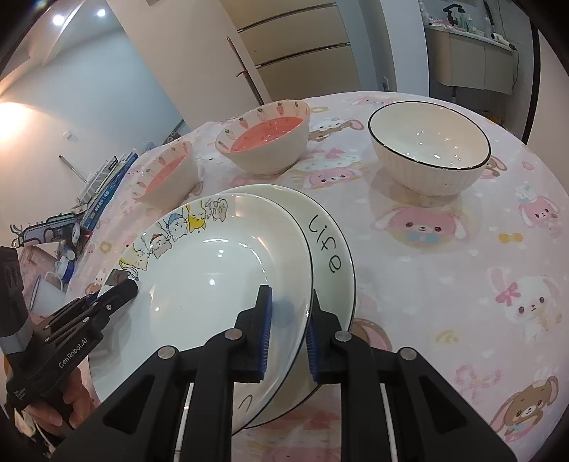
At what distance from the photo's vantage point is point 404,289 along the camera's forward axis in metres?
0.140

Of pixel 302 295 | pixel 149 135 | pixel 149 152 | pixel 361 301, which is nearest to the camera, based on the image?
pixel 302 295

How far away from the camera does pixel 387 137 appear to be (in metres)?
0.177

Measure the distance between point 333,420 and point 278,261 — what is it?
120 millimetres

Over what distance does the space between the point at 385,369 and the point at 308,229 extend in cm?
11.0

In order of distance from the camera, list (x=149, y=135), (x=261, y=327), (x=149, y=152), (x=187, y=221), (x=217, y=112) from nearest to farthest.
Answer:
(x=261, y=327) < (x=187, y=221) < (x=149, y=152) < (x=217, y=112) < (x=149, y=135)

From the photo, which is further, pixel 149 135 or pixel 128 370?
pixel 149 135

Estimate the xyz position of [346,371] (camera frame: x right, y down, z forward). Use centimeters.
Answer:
(2.1, 4.4, 6.0)

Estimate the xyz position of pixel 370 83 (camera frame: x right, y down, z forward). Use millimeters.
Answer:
(689, -1218, 1314)

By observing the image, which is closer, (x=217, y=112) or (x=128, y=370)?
(x=128, y=370)

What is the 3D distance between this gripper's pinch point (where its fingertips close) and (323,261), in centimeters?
3.4

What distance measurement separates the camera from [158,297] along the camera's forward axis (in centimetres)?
17.3

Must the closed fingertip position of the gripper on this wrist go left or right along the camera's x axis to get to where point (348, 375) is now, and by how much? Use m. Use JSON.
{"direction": "right", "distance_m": 0.019}

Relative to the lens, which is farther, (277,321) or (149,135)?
(149,135)

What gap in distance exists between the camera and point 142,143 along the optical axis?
7.886 feet

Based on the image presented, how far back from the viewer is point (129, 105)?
2.063 meters

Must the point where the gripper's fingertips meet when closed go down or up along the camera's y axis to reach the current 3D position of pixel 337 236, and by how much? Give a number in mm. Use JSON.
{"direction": "up", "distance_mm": 37}

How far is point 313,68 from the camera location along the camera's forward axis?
2.912 ft

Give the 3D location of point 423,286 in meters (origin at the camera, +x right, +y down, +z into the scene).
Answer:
(0.104, 0.037, 0.136)

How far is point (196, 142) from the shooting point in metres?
0.425

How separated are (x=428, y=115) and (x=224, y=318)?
0.881 feet

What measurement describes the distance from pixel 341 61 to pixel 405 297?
120.1 centimetres

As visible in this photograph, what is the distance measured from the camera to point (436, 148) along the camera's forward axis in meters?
0.169

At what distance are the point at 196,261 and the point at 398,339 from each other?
17.6 cm

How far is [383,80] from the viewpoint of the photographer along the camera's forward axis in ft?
3.682

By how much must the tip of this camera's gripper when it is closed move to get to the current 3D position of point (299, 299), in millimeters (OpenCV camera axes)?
(7, -5, -20)
